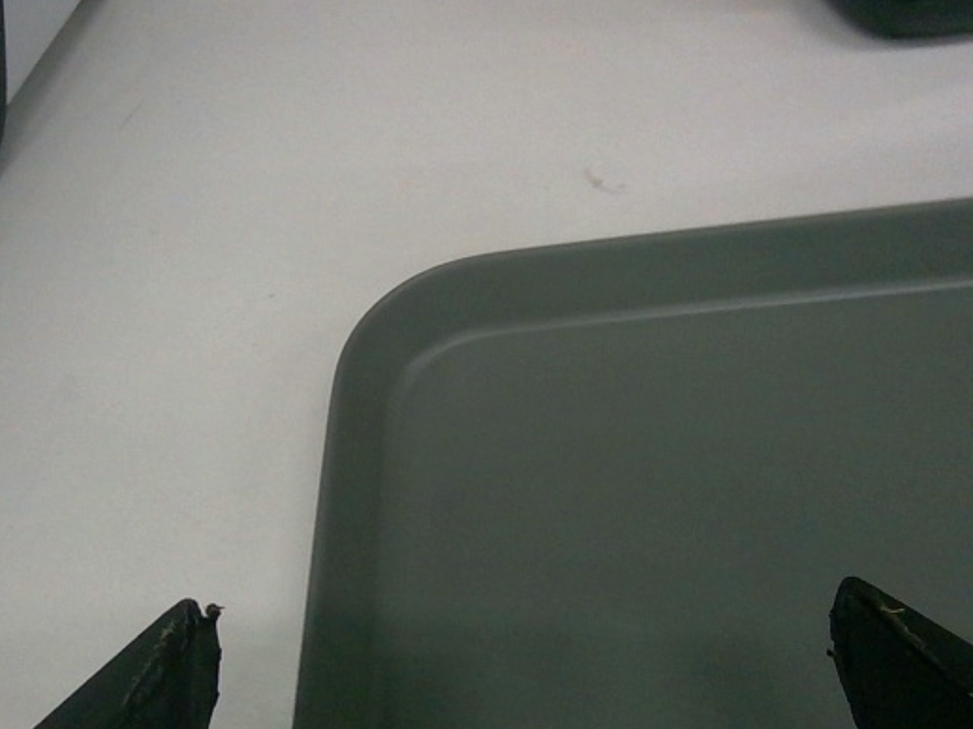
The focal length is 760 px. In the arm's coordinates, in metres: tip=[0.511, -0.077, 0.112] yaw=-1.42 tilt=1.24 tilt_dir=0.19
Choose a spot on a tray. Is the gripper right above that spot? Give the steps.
Tray: at (613, 463)
Going straight down, the gripper lands at: (521, 715)
Offset right in the picture ~ 0.023 m
Offset up in the picture ~ 0.052 m
Picture right, in the arm's axes = (cos(yaw), sin(yaw)) = (cos(-1.42), sin(-1.42)) = (0.150, -0.989)
Picture up, in the arm's axes = (-sin(yaw), cos(yaw)) = (0.989, 0.150)
Move = offset right * picture right + offset up * picture up = 0.023 * (0.150, -0.989) + 0.052 * (0.989, 0.150) = (0.055, -0.015) m
Target = tip + move = (0.511, -0.077) + (0.055, -0.015) = (0.566, -0.092) m
Distance to move = sqrt(0.055**2 + (-0.015)**2) = 0.057 m
Lined up (within 0.02 m)? 0.057 >= 0.02, so no
